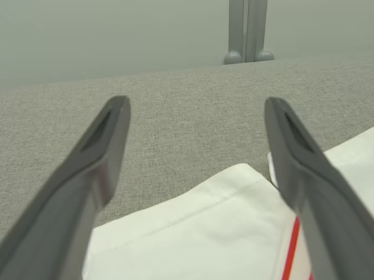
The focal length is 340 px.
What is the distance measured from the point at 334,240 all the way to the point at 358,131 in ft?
0.795

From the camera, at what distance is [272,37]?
693 millimetres

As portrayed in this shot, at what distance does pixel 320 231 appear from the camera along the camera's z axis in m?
0.072

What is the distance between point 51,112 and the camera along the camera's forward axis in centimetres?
33.5

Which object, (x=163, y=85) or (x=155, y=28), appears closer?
(x=163, y=85)

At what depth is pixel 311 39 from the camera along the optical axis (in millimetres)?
703

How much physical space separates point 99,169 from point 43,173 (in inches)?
8.20

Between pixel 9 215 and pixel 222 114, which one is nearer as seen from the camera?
pixel 9 215

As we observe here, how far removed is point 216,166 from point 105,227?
90mm

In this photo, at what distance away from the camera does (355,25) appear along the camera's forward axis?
69.1 centimetres

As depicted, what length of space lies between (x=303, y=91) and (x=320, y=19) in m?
0.428

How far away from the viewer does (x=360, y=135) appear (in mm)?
255

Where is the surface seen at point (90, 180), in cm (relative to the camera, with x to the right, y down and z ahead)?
(-2.2, 0.9, 7.8)

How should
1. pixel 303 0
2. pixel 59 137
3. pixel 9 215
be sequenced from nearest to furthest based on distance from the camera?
pixel 9 215, pixel 59 137, pixel 303 0

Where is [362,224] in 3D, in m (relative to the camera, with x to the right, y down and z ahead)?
(0.034, 0.016, 0.068)

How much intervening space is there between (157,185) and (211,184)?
39 millimetres

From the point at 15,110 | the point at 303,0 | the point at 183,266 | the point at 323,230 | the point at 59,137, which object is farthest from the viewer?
the point at 303,0

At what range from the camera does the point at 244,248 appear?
0.677 feet

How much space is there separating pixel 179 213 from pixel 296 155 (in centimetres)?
15.2

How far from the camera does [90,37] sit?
0.653 m

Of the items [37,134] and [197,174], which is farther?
[37,134]

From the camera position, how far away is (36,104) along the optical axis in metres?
0.352

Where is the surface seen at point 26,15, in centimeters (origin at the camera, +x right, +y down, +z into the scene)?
(-30.7, -23.8, 61.1)
